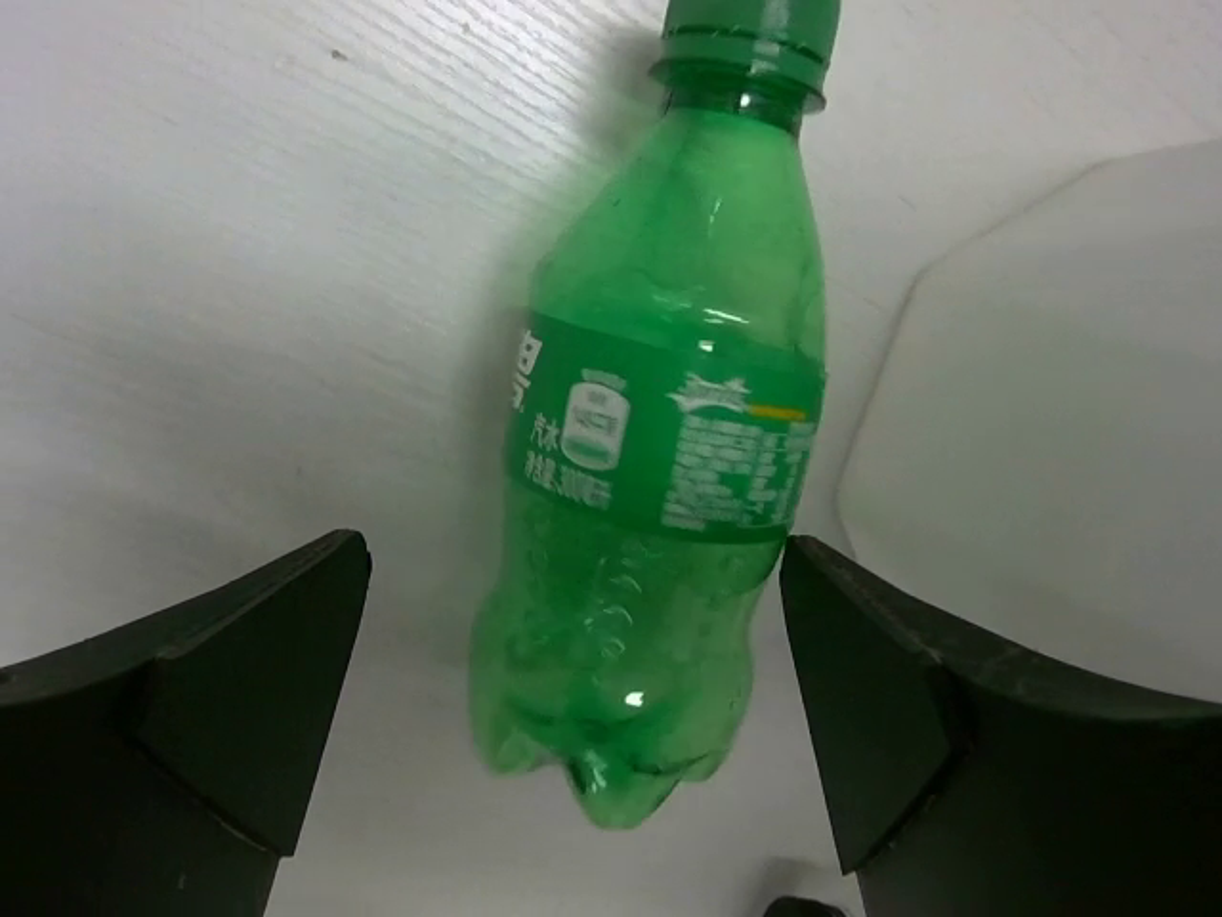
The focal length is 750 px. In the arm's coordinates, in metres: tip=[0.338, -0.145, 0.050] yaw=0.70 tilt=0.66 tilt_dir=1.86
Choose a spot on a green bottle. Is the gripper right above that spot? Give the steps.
Green bottle: pixel (669, 381)
Where the gripper would land: (569, 550)
Gap right in the picture ≈ 0.012 m
Gap up in the picture ≈ 0.037 m
Picture right, in the arm's axes = (cos(yaw), sin(yaw)) = (cos(0.70), sin(0.70)) = (0.765, 0.644)
Picture up, in the arm's axes = (-sin(yaw), cos(yaw)) = (-0.644, 0.765)
Move = gap right * picture right + gap up * picture up = 0.012 * (0.765, 0.644) + 0.037 * (-0.644, 0.765) = (-0.015, 0.036) m
Goal = tip + move = (0.338, -0.145) + (-0.015, 0.036) = (0.323, -0.109) m
Length of the move = sqrt((-0.015)^2 + 0.036^2) = 0.039 m
Lined up (within 0.02 m)? 0.039 >= 0.02, so no
